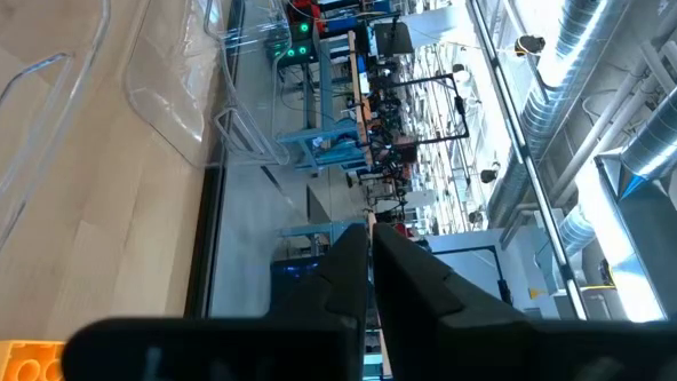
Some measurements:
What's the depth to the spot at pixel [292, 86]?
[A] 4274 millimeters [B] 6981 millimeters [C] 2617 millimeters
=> A
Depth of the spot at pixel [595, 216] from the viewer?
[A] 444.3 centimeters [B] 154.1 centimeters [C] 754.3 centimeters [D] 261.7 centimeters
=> D
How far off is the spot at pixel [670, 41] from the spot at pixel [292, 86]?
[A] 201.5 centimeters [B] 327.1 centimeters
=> B
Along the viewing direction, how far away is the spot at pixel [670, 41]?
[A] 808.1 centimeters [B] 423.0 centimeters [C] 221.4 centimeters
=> C
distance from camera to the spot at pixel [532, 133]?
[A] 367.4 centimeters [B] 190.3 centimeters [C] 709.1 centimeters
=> A
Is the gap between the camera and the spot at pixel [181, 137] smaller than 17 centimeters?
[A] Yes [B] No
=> B
